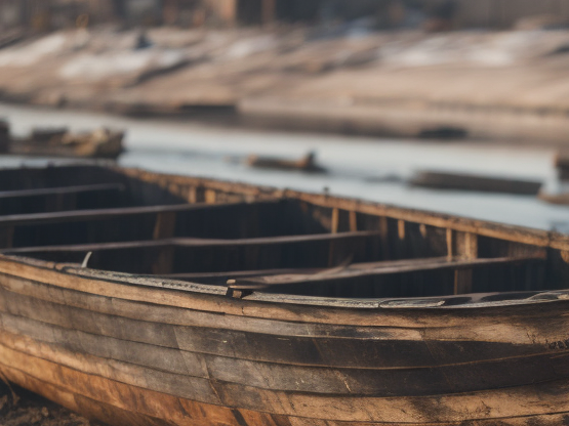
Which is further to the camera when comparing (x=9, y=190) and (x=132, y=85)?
(x=132, y=85)

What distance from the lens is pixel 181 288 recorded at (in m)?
6.41

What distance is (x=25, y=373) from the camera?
323 inches

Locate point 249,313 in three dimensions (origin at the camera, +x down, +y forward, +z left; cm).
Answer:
(59, 616, 20)

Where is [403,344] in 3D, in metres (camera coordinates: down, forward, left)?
(0.71, 5.64, -0.64)

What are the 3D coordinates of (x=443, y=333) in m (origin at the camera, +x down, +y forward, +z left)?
(0.63, 5.50, -0.83)

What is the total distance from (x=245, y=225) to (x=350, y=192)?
1160cm

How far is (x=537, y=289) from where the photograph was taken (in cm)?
756

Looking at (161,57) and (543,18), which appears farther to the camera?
(161,57)

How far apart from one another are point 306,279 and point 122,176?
203 inches

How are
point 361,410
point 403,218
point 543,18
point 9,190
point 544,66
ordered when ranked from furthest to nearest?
1. point 543,18
2. point 544,66
3. point 9,190
4. point 403,218
5. point 361,410

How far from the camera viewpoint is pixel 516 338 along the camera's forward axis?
5329 mm

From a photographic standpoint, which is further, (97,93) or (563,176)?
(97,93)

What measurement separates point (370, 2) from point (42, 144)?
4345 cm

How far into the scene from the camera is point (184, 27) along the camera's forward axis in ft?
239

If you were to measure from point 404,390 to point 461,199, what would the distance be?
582 inches

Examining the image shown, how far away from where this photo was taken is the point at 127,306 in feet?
22.4

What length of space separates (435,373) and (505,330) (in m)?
0.51

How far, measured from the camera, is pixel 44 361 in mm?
7892

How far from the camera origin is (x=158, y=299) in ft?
21.5

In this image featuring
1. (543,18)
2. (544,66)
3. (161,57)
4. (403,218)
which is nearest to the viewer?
(403,218)

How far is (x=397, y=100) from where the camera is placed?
4494cm

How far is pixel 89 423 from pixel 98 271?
1563 millimetres
